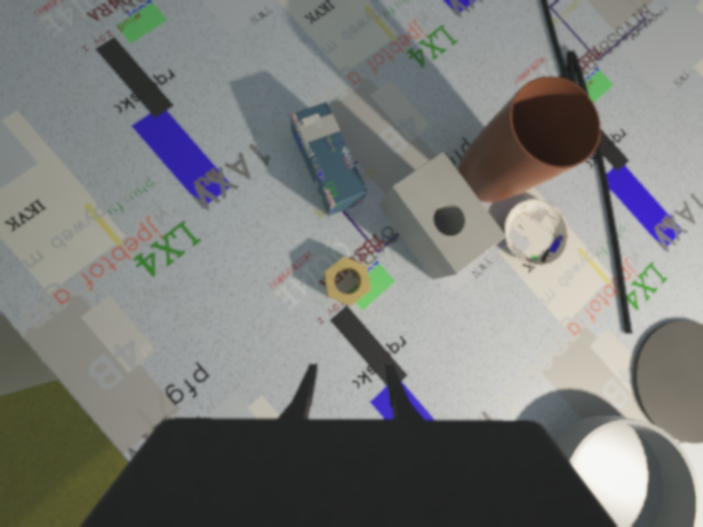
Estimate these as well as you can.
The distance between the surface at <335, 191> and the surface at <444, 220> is 89 millimeters.
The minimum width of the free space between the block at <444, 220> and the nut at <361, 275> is 41 millimeters.
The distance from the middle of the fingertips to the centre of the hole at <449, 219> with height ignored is 116 millimeters.
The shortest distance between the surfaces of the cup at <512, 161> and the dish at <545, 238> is 9 millimeters.
